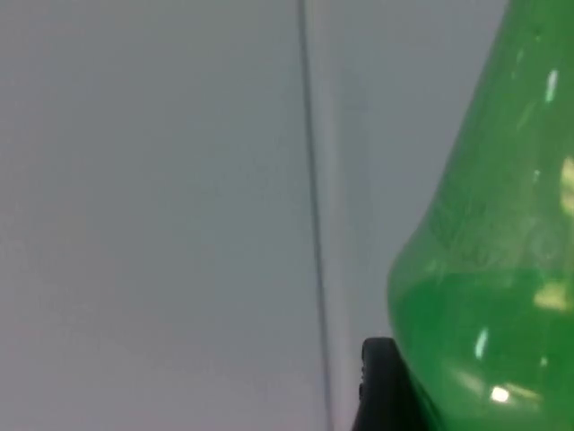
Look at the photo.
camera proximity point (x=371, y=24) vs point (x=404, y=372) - point (x=404, y=372)
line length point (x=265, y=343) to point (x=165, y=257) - 0.09 m
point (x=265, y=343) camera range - 0.36 m
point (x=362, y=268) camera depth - 0.37 m
